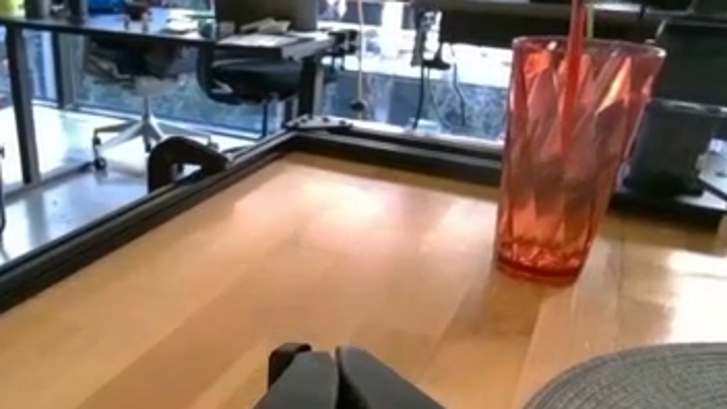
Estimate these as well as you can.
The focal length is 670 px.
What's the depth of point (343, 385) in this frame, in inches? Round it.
around 4 in
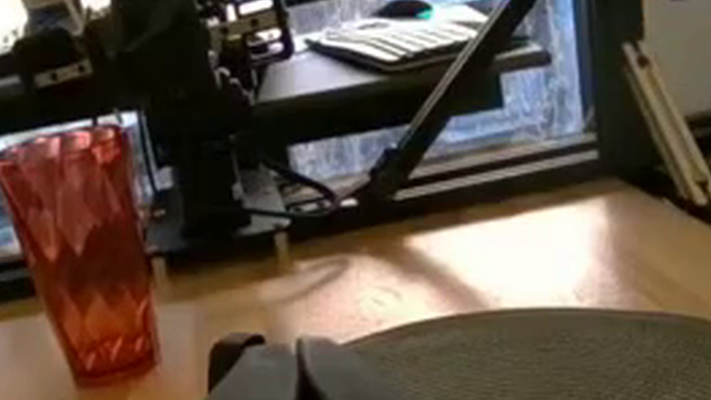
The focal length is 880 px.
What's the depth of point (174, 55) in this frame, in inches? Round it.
around 23 in
